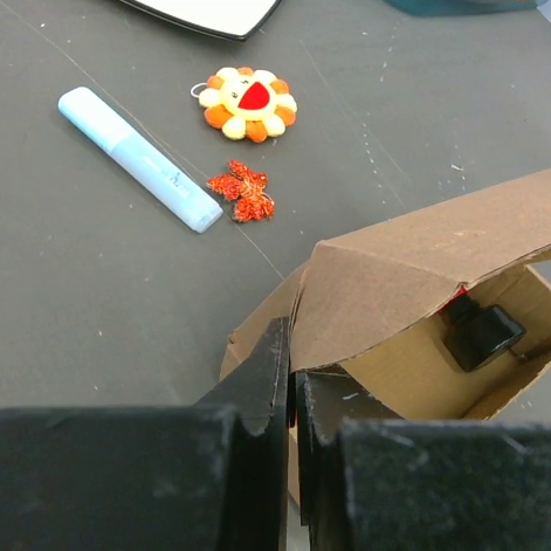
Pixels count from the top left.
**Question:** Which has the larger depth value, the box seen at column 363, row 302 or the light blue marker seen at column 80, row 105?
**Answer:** the light blue marker

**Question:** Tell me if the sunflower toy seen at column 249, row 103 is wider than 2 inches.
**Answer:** yep

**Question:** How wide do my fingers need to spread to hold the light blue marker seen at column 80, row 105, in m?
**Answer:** 0.021 metres

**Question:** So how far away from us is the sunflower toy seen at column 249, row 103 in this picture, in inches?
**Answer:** 12.4 inches

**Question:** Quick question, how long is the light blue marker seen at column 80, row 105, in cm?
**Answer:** 11.8 centimetres

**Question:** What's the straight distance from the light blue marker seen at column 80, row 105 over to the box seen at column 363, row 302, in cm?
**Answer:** 24.4 centimetres

